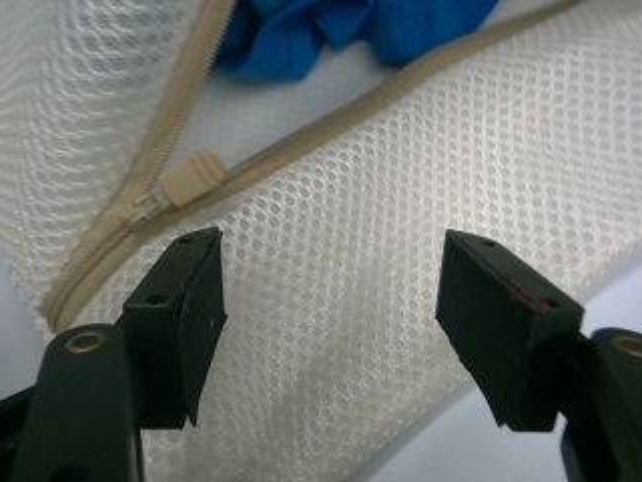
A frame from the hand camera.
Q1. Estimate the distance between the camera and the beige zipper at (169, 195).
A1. Estimated at 0.111 m.

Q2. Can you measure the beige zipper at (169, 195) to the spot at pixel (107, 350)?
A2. Straight line: 0.058 m.

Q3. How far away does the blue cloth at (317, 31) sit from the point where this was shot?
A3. That's 0.150 m.

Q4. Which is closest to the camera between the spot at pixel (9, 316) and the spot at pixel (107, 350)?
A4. The nearer one is the spot at pixel (107, 350).

